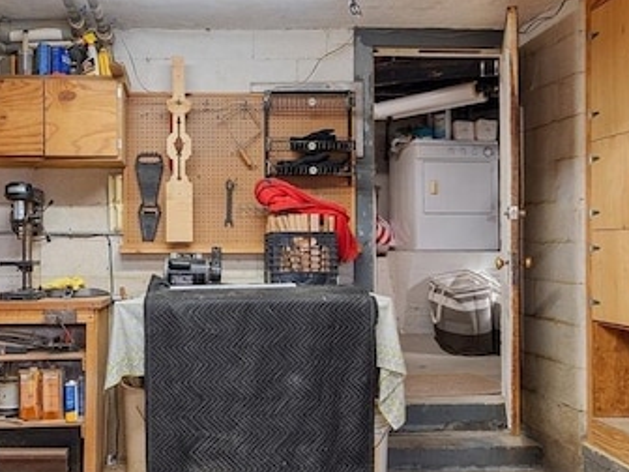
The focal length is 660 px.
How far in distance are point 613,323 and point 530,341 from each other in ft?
2.52

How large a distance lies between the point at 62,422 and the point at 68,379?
0.22 meters

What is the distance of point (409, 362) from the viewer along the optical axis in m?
5.38

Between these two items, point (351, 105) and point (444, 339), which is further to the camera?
point (444, 339)

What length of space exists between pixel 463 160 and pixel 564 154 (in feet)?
7.12

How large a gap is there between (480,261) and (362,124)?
119 inches

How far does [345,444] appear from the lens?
9.53 ft

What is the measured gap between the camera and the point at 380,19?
152 inches

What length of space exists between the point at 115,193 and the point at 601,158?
2.56 metres

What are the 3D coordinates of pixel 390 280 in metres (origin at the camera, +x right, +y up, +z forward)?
(0.70, -0.42, 6.52)

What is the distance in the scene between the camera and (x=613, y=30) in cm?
339

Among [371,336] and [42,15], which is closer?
[371,336]

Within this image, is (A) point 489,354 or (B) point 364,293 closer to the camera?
(B) point 364,293

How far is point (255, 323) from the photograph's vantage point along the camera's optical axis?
2.84 metres

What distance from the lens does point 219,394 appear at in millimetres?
2824

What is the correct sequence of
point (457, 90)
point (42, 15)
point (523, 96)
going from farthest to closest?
point (457, 90) → point (523, 96) → point (42, 15)

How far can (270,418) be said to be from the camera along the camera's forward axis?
285 centimetres

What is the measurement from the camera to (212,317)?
9.25ft

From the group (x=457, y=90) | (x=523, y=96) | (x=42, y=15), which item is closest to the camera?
(x=42, y=15)

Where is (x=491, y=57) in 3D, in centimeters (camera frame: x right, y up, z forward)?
(105, 109, 421)

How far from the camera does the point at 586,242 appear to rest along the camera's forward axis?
11.7 ft

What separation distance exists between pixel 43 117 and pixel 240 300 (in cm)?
147

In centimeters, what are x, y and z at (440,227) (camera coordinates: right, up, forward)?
(107, 7, 595)
